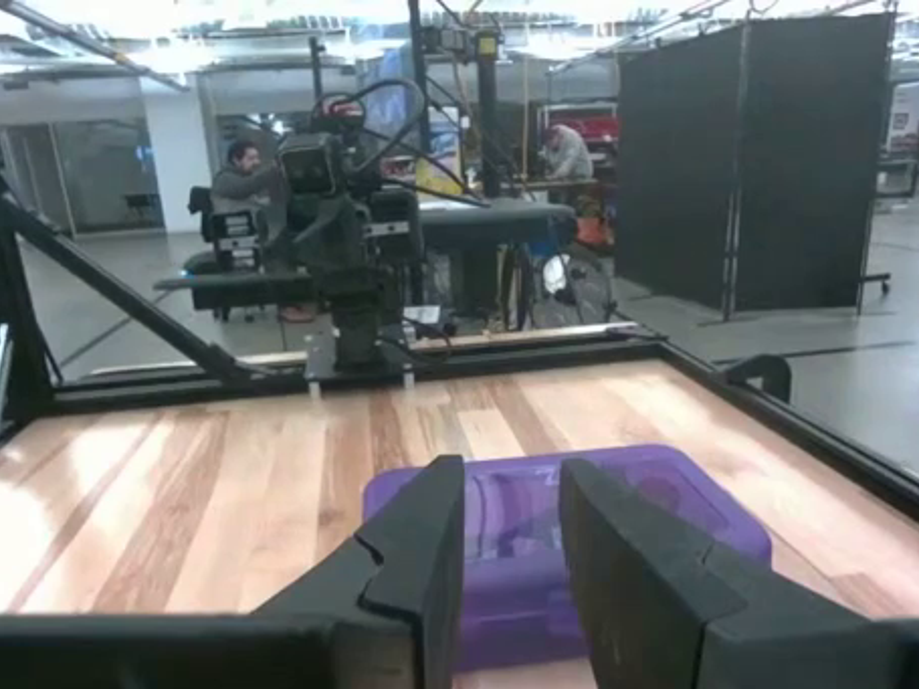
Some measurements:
### Is the purple box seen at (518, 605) right of the gripper or left of it?
A. left B. right
B

### Would moving the gripper 4.2 inches in its pointing direction leave it still before the purple box?
A. No B. Yes
B

